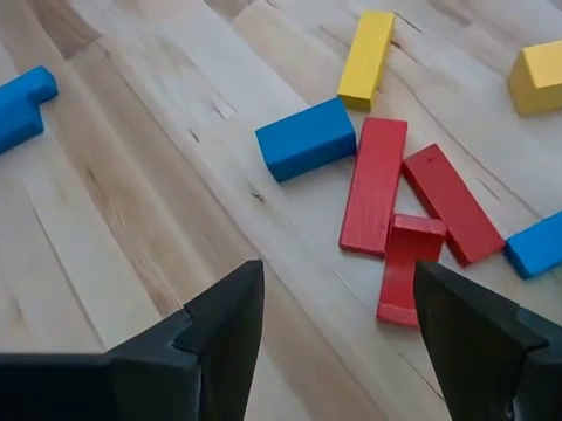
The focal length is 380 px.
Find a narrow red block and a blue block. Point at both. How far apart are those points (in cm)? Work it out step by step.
Narrow red block: at (374, 186), depth ≈ 23.9 cm
Blue block: at (307, 140), depth ≈ 24.3 cm
Offset across the image ≈ 5.1 cm
Depth offset = 24.3 − 23.9 = 0.4 cm
Straight-line distance = √(offset across the image² + depth offset²) = √(5.1² + 0.4²) = 5.1 cm
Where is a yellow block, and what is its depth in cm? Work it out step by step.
Location: (363, 66)
Edges: (349, 54), (383, 64)
Apparent size = √((383 − 349)² + (64 − 54)²) = 35 px
True size ≈ 2.6 cm
Depth = focal length × true size / apparent size = 380 × 2.6 / 35 = 28.2 cm
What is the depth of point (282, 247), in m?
0.25
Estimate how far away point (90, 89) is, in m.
0.33
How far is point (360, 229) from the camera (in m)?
0.23
